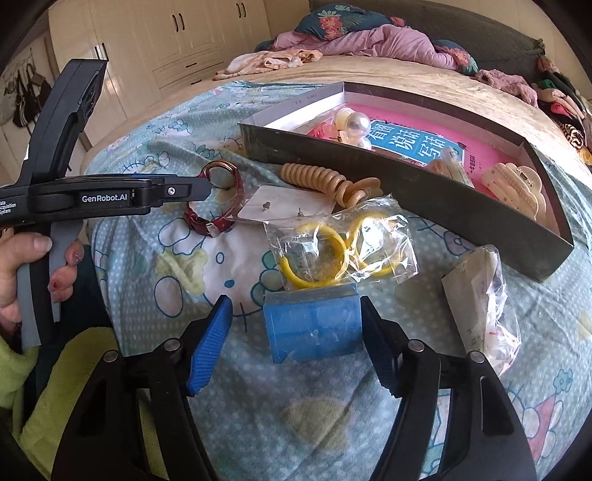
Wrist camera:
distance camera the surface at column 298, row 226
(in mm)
~126 millimetres
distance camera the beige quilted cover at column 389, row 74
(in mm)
~516 millimetres
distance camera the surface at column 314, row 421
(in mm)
~81 millimetres
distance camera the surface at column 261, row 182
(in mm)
~186 millimetres
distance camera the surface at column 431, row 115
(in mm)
~243 millimetres
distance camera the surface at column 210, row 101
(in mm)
~447 millimetres
